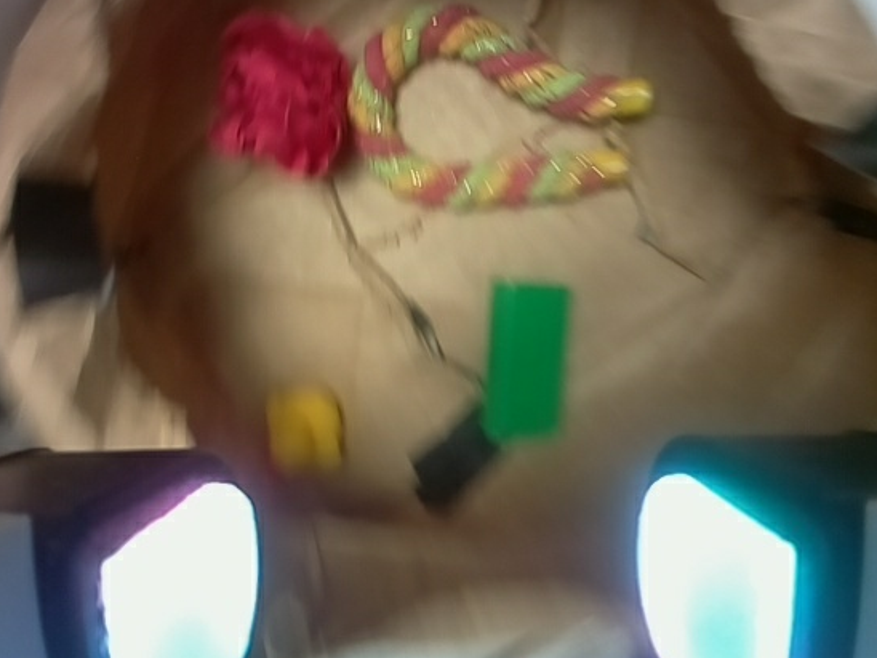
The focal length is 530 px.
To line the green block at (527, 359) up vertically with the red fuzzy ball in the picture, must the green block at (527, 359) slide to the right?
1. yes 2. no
2.

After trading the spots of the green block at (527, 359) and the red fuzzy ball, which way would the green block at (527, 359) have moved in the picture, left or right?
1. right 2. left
2.

